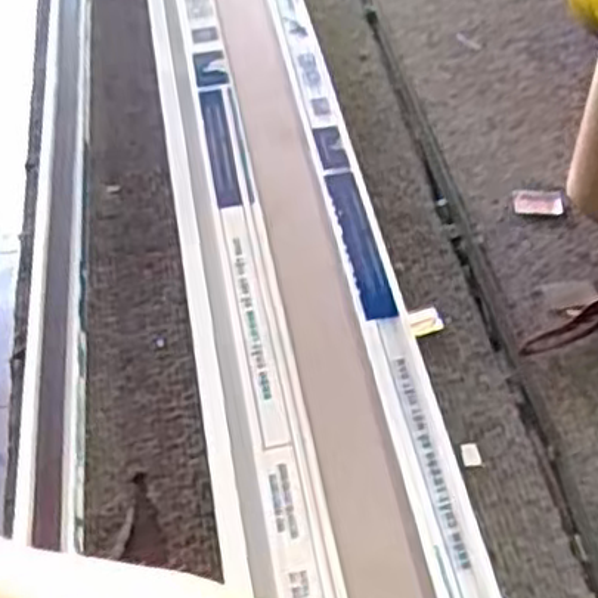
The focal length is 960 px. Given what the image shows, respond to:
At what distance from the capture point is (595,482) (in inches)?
18.09

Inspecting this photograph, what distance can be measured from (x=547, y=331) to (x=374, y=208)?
0.458ft

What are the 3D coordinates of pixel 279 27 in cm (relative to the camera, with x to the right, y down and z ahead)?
(-1.4, -19.9, 70.2)

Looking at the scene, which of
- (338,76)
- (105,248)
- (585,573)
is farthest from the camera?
(338,76)

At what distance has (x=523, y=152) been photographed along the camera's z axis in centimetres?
64.1

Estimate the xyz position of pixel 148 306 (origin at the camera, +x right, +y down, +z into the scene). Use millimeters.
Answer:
(-84, 4, 552)

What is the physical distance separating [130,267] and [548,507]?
27.7 cm

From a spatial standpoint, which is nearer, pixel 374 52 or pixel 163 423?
pixel 163 423

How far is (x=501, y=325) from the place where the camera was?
0.535m

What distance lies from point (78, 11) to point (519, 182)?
0.380 meters

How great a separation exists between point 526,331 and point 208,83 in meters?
0.289

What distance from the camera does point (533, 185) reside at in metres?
0.612

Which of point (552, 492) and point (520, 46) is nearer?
point (552, 492)

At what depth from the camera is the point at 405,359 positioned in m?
0.478

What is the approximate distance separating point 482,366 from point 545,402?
0.039 m

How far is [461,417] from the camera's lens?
1.602ft

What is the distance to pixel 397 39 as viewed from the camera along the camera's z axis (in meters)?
0.741

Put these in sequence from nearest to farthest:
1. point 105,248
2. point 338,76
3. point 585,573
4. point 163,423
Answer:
point 585,573 < point 163,423 < point 105,248 < point 338,76

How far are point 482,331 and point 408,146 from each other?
0.167 meters

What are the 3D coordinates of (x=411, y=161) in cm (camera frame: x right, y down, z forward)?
(7.5, -9.2, 63.7)

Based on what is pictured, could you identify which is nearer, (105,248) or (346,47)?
(105,248)

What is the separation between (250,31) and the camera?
70.6 cm

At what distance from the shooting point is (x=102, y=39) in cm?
75.0
